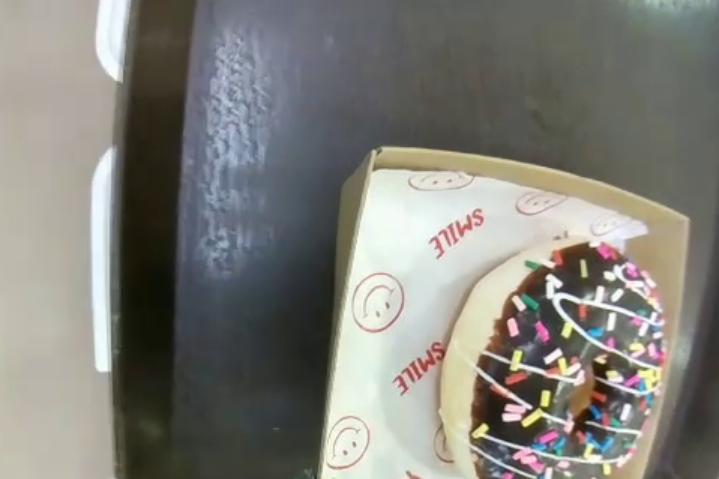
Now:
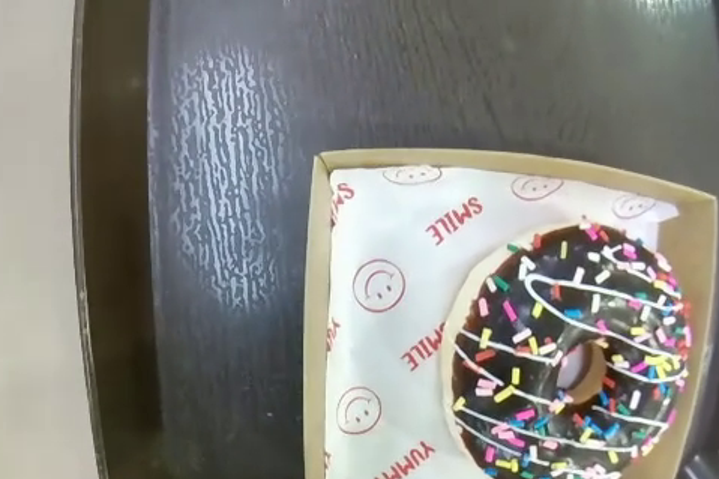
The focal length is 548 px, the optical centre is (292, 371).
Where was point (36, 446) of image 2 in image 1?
[35, 426]
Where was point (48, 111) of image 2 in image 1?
[62, 94]
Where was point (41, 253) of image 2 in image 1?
[49, 235]
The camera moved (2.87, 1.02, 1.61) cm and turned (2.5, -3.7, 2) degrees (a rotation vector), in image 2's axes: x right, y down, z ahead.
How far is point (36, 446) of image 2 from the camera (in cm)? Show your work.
In image 1: (35, 426)
Lens distortion: too large to triangulate
Depth: about 44.4 cm
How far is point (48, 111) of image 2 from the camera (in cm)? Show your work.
In image 1: (62, 94)
Lens distortion: too large to triangulate
Depth: about 36.1 cm
